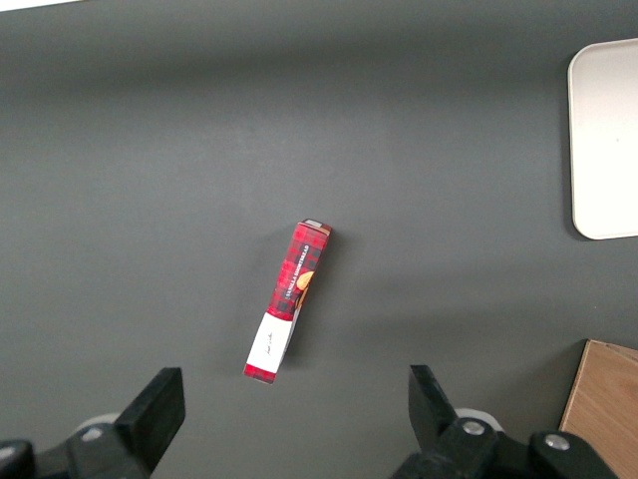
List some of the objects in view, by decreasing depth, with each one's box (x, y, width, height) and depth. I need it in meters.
- white plastic tray: [568, 39, 70, 201], 0.522 m
- red plaid box: [244, 220, 88, 163], 0.478 m

